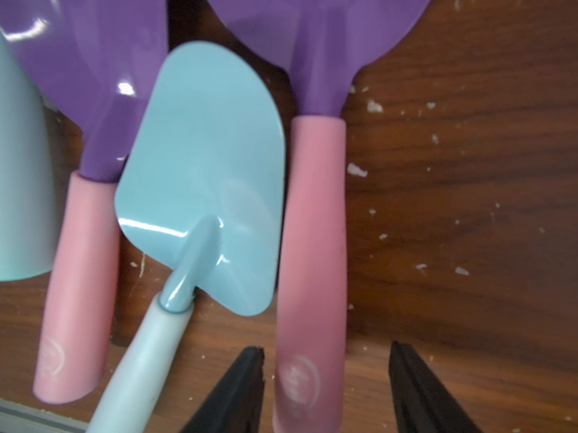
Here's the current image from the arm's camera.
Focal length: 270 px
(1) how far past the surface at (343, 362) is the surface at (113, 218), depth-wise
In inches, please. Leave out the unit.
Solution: 1.4
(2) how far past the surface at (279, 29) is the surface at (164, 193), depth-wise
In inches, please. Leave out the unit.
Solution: 0.9
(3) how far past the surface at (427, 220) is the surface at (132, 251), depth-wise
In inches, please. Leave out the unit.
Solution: 1.9
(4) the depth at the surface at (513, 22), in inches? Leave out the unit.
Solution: 2.8
